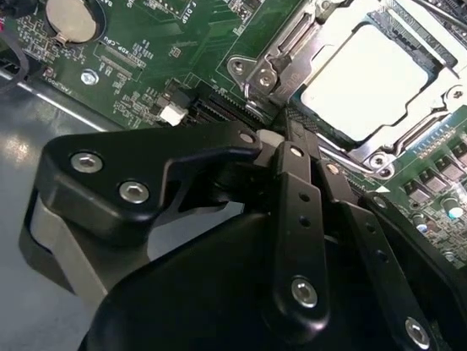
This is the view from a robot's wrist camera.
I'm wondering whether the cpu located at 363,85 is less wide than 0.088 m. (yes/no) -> yes
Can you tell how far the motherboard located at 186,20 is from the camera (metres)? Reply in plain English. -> The depth of the motherboard located at 186,20 is 0.141 m.
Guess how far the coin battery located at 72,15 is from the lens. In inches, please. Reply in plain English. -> The range from the camera to the coin battery located at 72,15 is 5.4 in.
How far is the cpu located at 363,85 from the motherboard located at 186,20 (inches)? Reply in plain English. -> The real-world distance between the cpu located at 363,85 and the motherboard located at 186,20 is approximately 3.2 in.
